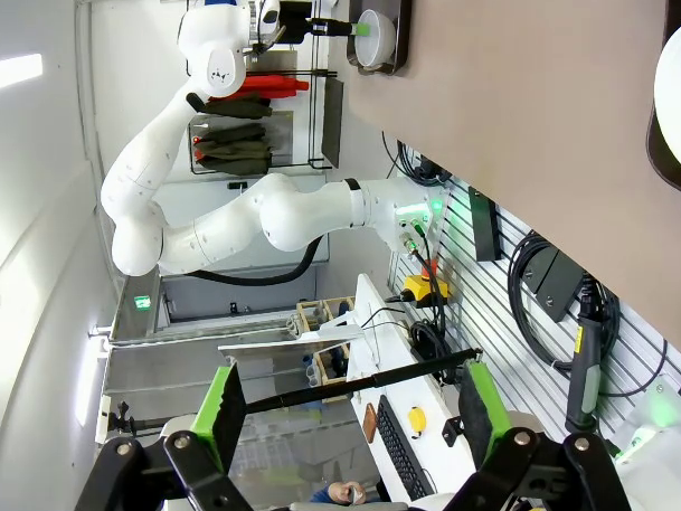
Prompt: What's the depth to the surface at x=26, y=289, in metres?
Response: About 2.2 meters.

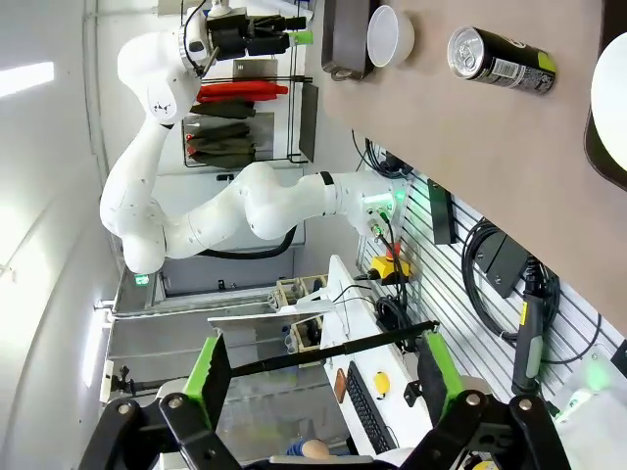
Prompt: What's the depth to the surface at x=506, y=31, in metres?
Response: About 0.3 meters.

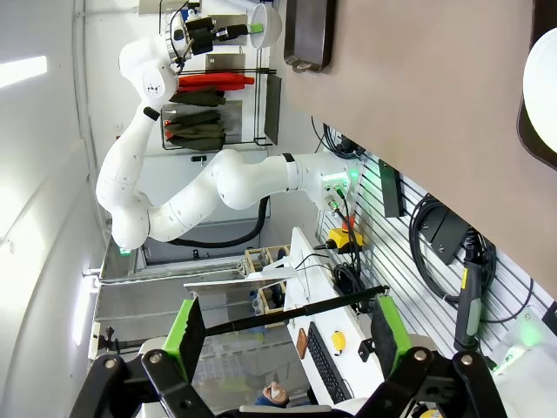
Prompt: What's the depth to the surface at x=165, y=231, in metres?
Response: About 0.8 meters.

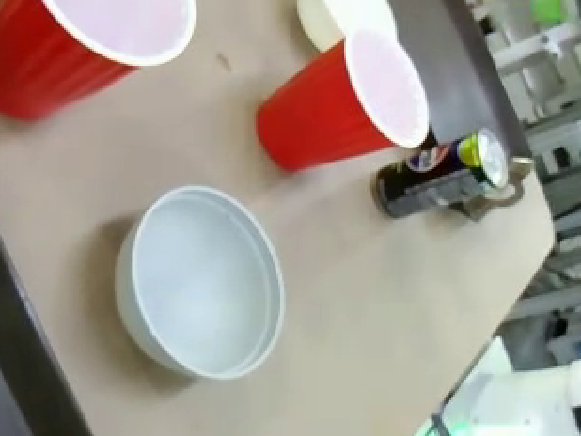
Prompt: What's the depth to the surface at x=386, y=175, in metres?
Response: About 0.6 meters.

